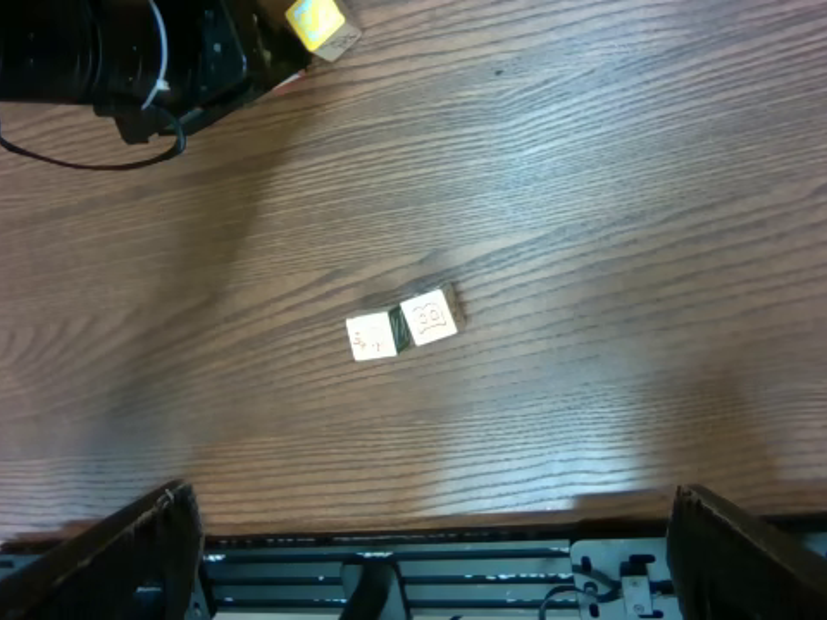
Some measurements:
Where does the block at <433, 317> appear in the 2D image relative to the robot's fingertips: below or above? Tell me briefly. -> In the 2D image, the block at <433, 317> is above the robot's fingertips.
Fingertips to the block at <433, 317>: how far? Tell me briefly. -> Looks like 26.4 cm.
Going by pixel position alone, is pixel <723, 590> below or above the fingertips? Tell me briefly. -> In the shot, pixel <723, 590> is below the fingertips.
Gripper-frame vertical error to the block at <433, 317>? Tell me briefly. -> Shift 8.3 cm down.
